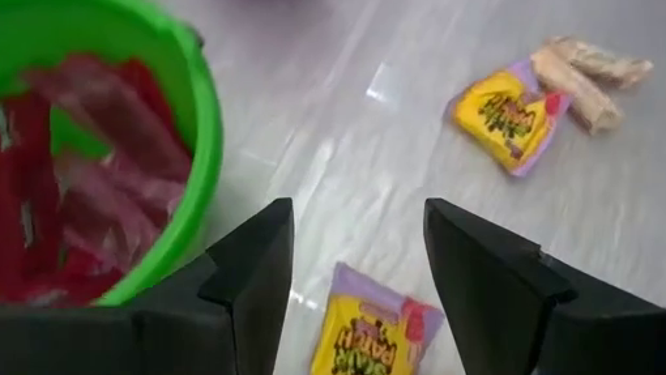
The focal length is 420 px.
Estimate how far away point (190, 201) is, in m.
0.155
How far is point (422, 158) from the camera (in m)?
0.310
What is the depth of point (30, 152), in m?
0.237
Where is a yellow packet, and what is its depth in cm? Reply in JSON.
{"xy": [372, 336], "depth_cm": 24.2}
